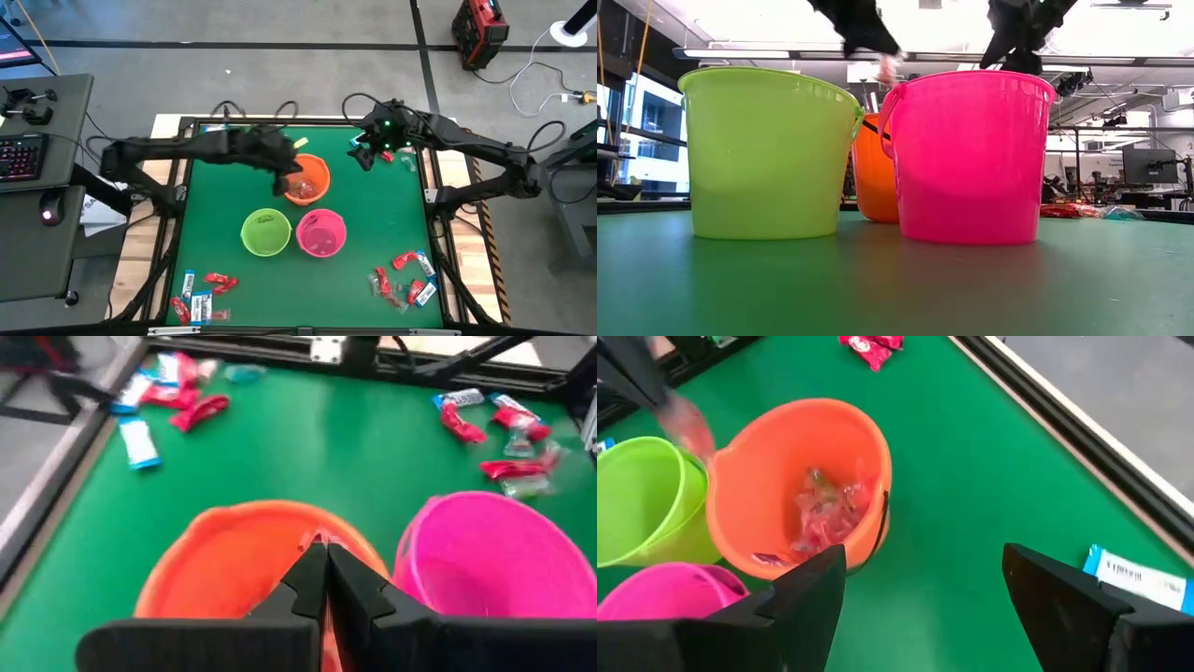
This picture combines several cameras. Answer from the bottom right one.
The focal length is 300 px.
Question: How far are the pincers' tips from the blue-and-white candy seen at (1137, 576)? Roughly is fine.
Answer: 0.29 meters

